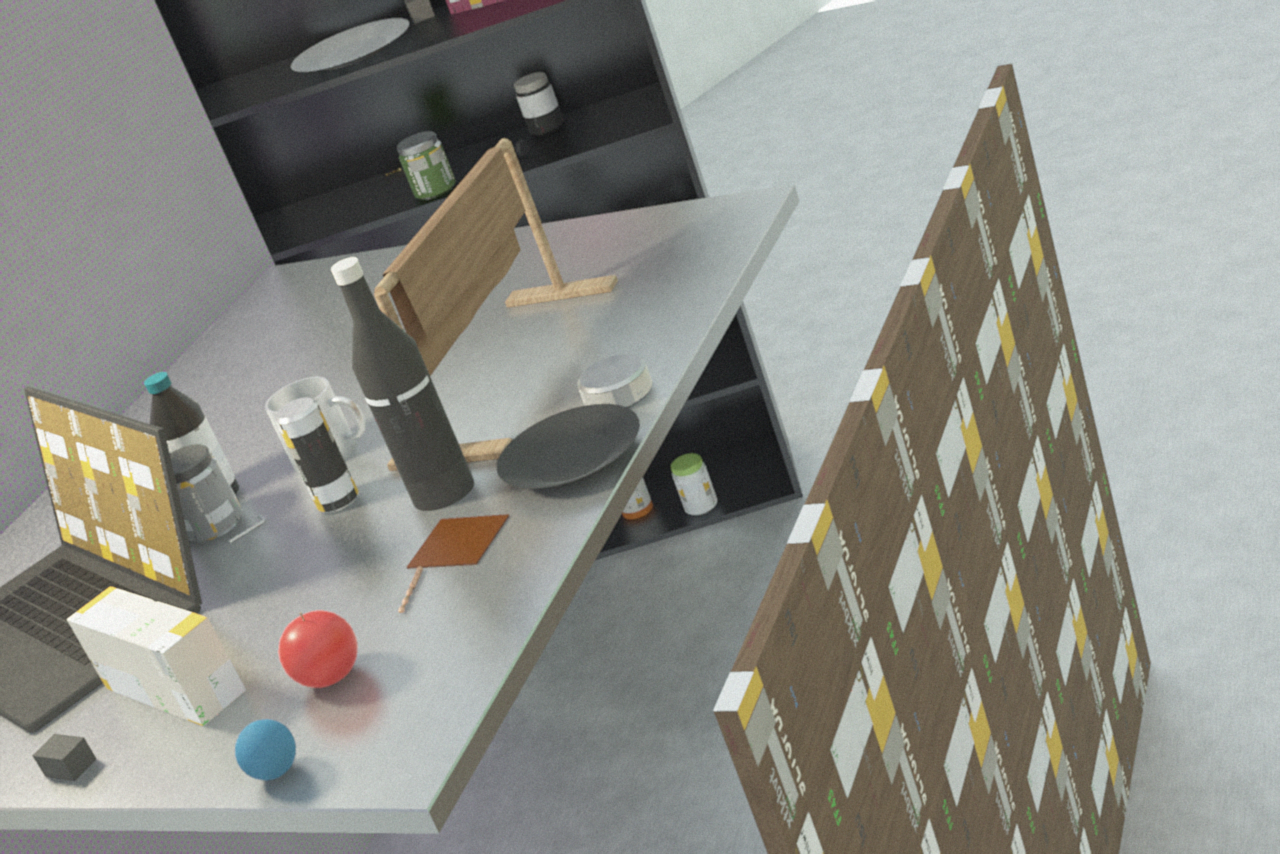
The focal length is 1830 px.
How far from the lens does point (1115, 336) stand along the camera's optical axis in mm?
3731

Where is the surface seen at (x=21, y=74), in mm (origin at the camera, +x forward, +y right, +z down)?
(2510, -849, -484)

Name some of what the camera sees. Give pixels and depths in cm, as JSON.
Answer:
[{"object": "jar", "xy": [204, 493], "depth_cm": 216.5}, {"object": "laptop", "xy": [97, 551], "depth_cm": 220.8}]

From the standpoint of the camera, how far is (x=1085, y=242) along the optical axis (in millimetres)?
4128

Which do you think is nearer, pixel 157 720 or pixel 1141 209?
pixel 157 720

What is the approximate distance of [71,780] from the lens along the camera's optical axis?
1835mm

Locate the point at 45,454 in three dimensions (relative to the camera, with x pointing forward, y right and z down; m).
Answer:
(2.236, -0.727, 0.034)

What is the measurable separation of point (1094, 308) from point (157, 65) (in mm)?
2032

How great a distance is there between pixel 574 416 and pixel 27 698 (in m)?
0.680

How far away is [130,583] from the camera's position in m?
2.138

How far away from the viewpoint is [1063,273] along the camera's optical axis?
403.4cm

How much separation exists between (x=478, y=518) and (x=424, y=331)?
272mm

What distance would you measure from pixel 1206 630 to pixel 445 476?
54.94 inches

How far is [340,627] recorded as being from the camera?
1814 millimetres

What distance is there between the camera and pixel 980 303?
2138mm

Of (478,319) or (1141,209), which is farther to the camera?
(1141,209)

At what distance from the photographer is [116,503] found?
212.1cm

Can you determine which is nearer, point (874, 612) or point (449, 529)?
point (874, 612)
